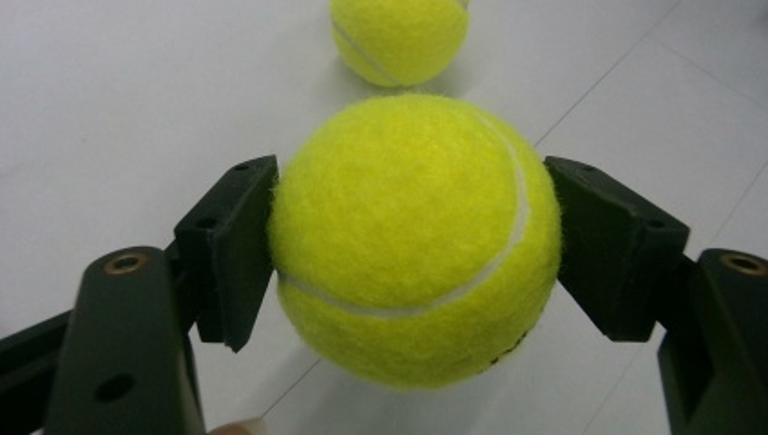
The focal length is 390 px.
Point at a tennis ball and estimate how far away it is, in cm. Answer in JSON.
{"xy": [413, 223], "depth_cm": 7.6}
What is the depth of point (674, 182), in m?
0.199
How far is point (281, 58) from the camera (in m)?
0.216
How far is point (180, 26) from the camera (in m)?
0.222
